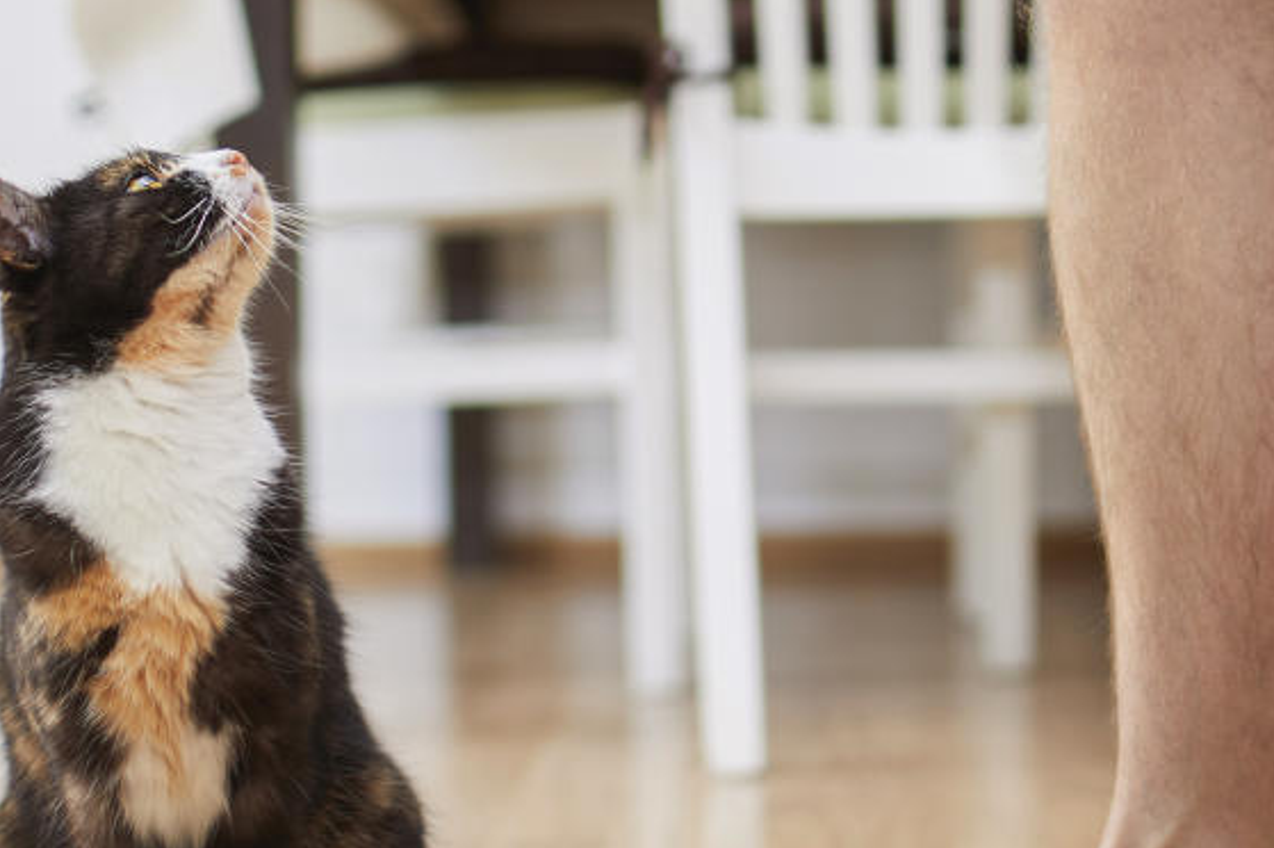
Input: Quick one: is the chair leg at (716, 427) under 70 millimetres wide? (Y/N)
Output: Y
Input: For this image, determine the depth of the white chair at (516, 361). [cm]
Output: 269.2
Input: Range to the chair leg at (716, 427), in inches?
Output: 88.3
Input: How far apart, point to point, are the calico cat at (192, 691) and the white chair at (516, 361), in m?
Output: 1.287
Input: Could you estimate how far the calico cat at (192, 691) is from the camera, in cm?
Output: 143.0
